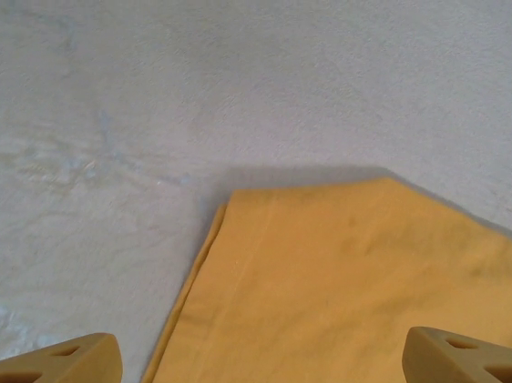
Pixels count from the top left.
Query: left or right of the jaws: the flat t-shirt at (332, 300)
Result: right
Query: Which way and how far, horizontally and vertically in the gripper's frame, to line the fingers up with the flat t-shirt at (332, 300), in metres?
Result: right by 0.041 meters; down by 0.057 meters
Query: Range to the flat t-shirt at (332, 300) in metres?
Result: approximately 0.197 meters
